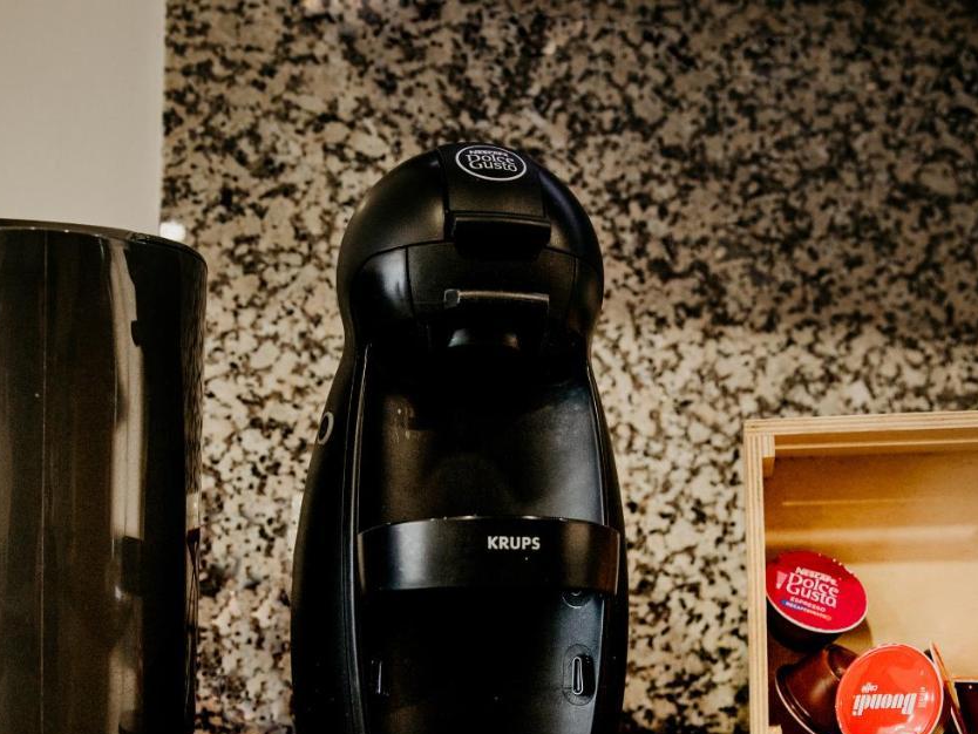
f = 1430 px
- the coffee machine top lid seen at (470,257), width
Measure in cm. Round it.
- It measures about 11 centimetres.
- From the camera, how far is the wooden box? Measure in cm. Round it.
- 74 centimetres, roughly.
